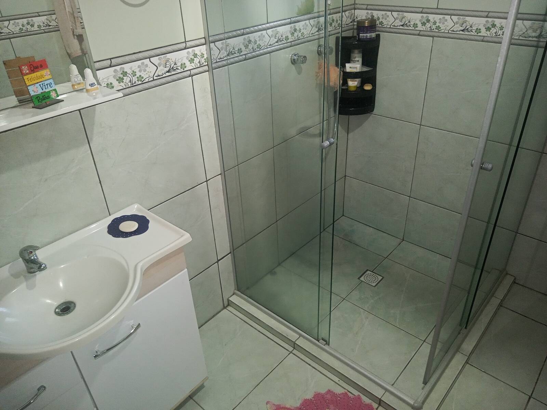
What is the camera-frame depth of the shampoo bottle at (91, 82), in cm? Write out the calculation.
Edges: (87, 68), (92, 92)
Actual size across the line of sight ≈ 7.4 cm
Size in pixels = sqrt((92 - 87)^2 + (92 - 68)^2) = 25 px
Focal length ≈ 440 px
Distance = focal length * actual size / size in pixels = 440 * 7.4 / 25 = 130.2 cm
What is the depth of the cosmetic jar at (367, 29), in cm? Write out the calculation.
Edges: (366, 18), (366, 40)
Actual size across the line of sight ≈ 11.1 cm
Size in pixels = 40 - 18 = 22 px
Distance = focal length * actual size / size in pixels = 440 * 11.1 / 22 = 222.0 cm
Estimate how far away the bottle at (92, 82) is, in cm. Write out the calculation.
Edges: (87, 68), (90, 92)
Actual size across the line of sight ≈ 7.5 cm
Size in pixels = sqrt((90 - 87)^2 + (92 - 68)^2) = 24 px
Distance = focal length * actual size / size in pixels = 440 * 7.5 / 24 = 137.5 cm
